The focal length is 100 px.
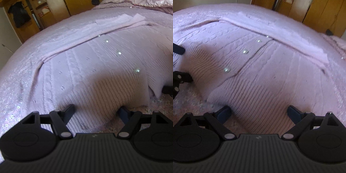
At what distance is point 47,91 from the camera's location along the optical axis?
0.202 m

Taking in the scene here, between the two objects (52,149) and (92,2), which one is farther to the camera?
(92,2)

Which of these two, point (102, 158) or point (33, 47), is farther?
point (33, 47)

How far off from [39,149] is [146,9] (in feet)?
3.280

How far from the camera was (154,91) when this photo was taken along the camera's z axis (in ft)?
0.439

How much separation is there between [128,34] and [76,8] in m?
2.944

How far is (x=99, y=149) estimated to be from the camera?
0.049m

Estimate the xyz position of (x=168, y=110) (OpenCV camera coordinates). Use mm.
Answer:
(124, 38, 112)

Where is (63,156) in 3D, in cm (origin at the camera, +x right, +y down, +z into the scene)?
(-1.4, 3.8, 4.4)

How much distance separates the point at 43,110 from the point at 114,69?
15.4 cm

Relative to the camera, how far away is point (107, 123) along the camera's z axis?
133 mm

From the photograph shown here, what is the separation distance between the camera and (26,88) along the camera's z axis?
23.6cm

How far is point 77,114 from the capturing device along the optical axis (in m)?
0.147

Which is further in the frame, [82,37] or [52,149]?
[82,37]

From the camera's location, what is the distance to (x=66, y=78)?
20.4 cm

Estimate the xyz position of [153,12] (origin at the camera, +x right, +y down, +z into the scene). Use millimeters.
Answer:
(462, -536, 439)

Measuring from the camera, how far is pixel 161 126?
5.6 centimetres

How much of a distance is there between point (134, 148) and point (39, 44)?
0.712 m

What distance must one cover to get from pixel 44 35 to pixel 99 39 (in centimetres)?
69.8

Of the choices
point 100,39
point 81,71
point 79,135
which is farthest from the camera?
point 100,39

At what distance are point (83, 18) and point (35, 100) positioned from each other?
0.826 metres

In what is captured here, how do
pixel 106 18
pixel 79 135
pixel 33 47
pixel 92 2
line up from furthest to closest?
pixel 92 2 → pixel 33 47 → pixel 106 18 → pixel 79 135

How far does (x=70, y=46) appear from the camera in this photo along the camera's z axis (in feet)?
0.967
